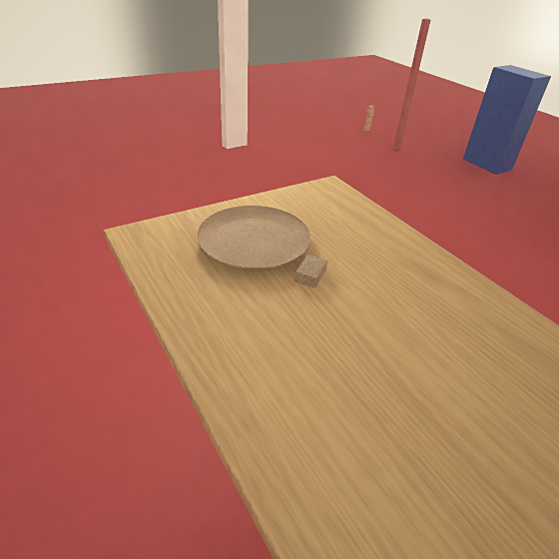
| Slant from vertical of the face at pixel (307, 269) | 89° |
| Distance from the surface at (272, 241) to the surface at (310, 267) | 0.155 metres |
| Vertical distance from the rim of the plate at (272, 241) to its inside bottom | 0.023 metres |
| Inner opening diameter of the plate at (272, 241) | 0.269 metres |
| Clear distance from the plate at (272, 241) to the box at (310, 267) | 0.011 metres |
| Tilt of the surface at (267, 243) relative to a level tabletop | 0° |
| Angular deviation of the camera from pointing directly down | 51° |
